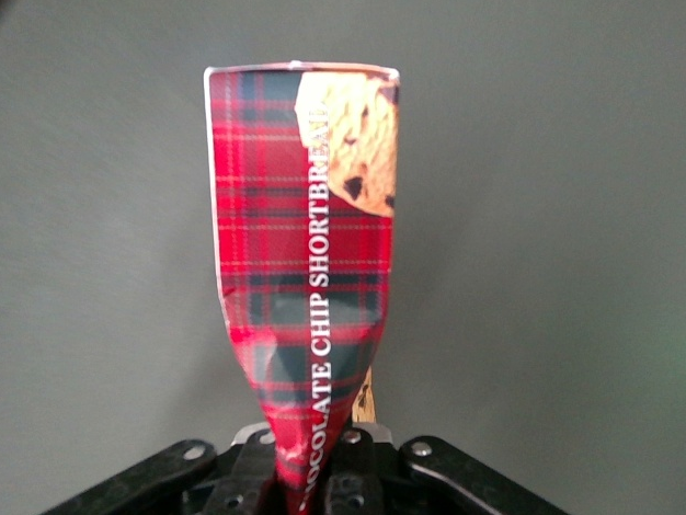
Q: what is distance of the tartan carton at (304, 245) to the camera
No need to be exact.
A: Roughly 9 cm.
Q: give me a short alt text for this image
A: a tartan shortbread package in a black gripper in front of a plain grey backdrop.
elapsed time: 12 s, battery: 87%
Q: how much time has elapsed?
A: 12 s have elapsed.
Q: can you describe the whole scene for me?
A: a red tartan package labelled chocolate chip shortbread is standing upright, with its lower end between the black jaws of a gripper. part of a cookie with dark chips is pictured near the top of the pack. behind it there's just a plain grey background.
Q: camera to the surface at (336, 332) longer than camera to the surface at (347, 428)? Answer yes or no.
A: No.
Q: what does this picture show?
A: it shows a red plaid chocolate chip shortbread package held in a black gripper against a grey background.
